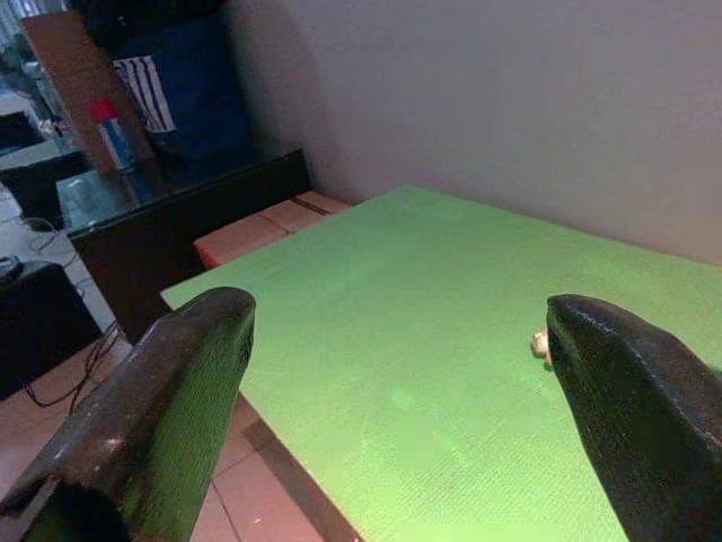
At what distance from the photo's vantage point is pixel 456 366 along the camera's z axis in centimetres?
40.5

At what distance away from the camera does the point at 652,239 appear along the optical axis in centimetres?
51.2

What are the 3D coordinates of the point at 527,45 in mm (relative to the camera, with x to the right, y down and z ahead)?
(189, -263, 524)

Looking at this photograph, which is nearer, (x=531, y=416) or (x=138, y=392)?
(x=138, y=392)

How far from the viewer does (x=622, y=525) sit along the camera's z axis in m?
0.074

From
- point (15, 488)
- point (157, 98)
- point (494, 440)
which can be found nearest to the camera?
point (15, 488)

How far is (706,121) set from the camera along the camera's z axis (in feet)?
1.384

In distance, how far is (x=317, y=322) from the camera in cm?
48.5

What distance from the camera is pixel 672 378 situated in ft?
0.213

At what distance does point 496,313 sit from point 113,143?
1.000 m

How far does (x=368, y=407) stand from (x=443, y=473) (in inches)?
3.35

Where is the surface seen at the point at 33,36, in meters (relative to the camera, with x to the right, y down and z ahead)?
(-0.671, -0.478, 0.914)

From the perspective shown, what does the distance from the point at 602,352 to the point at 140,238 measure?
919mm

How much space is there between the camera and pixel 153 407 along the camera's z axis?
6.1 cm

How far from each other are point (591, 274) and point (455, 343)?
0.184 metres

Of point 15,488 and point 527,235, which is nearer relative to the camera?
point 15,488

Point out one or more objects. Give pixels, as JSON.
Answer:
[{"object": "pale tag", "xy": [540, 342]}]

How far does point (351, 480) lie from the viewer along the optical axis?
325 mm
